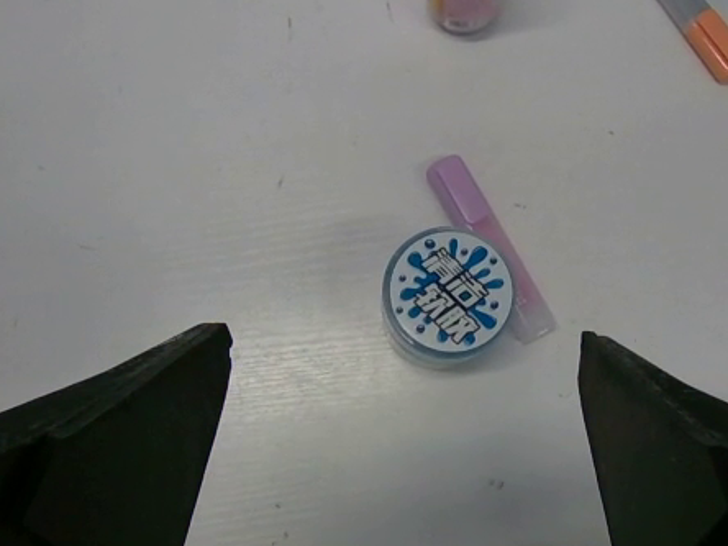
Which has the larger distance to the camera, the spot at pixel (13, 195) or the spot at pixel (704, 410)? spot at pixel (13, 195)
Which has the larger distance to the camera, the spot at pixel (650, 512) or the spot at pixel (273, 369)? spot at pixel (273, 369)
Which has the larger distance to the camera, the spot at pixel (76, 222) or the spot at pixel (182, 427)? spot at pixel (76, 222)
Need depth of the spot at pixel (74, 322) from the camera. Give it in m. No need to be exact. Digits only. 0.37
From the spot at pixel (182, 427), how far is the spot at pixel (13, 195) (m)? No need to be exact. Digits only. 0.32
